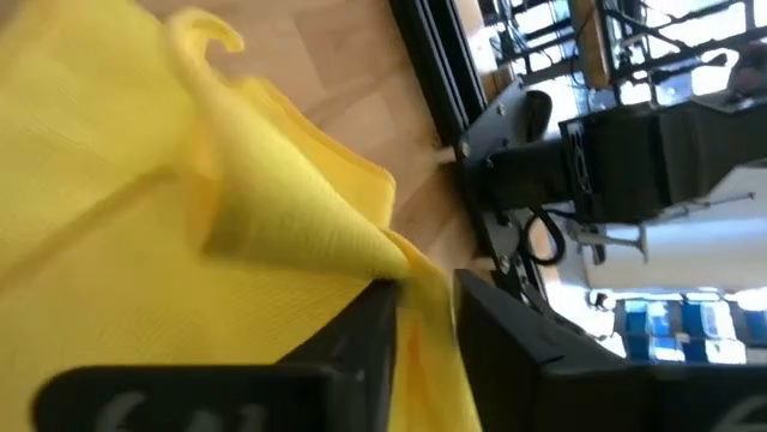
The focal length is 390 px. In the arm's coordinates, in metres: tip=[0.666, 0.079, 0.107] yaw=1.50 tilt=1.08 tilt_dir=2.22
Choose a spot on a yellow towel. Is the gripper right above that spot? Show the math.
Yellow towel: pixel (143, 216)
Going straight down, the gripper lands at: (249, 300)
Offset right in the picture ≈ -0.040 m
Offset up in the picture ≈ 0.026 m
Picture right, in the arm's axes = (cos(yaw), sin(yaw)) = (cos(1.50), sin(1.50)) = (0.071, 0.997)
Picture up, in the arm's axes = (-sin(yaw), cos(yaw)) = (-0.997, 0.071)
Move = offset right × picture right + offset up × picture up = -0.040 × (0.071, 0.997) + 0.026 × (-0.997, 0.071) = (-0.029, -0.038) m
New position = tip + move = (0.666, 0.079) + (-0.029, -0.038) = (0.637, 0.041) m
Length of the move = √((-0.029)² + (-0.038)²) = 0.048 m
Lined up (within 0.02 m)? 0.048 ≥ 0.02, so no
